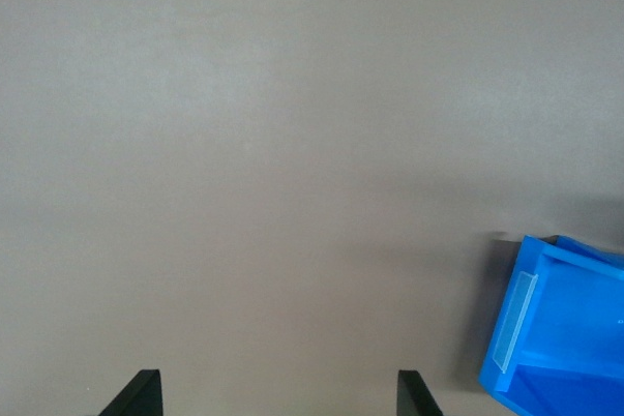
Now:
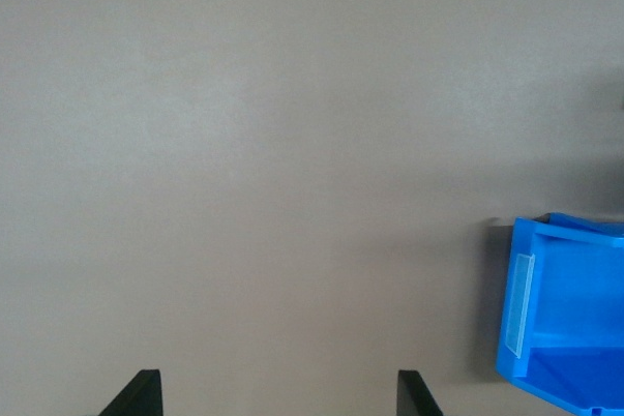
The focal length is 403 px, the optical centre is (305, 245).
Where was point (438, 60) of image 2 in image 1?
[475, 63]
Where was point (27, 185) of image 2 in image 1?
[33, 125]
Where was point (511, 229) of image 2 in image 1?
[518, 245]
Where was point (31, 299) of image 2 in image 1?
[22, 243]
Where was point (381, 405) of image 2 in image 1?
[359, 399]
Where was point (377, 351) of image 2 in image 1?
[364, 346]
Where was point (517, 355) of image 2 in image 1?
[503, 370]
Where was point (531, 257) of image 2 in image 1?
[534, 276]
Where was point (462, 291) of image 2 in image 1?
[458, 299]
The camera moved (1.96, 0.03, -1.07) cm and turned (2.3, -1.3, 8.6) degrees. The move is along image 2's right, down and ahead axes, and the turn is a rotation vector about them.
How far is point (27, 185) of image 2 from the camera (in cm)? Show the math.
In image 1: (33, 125)
Lens distortion: small
With the camera's turn undone = (33, 125) rotated by (-2.3, 1.3, -8.6) degrees = (35, 184)
Shift in x = 35 - 27 = 8 px, too small to triangulate
Depth: about 59.1 cm
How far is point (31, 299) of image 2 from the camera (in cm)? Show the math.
In image 1: (22, 243)
Lens distortion: small
With the camera's turn undone = (22, 243) rotated by (-2.3, 1.3, -8.6) degrees = (39, 300)
Shift in x = 39 - 31 = 8 px, too small to triangulate
Depth: about 63.7 cm
